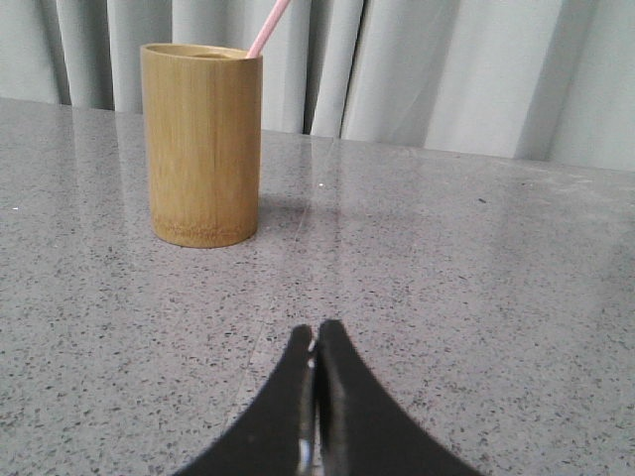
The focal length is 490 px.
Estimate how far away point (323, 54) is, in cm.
64.4
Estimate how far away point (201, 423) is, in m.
0.20
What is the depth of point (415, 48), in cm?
63.6
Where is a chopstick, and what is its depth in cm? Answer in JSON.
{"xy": [269, 26], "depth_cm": 31.1}
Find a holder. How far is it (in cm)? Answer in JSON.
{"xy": [203, 146], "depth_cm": 30.8}
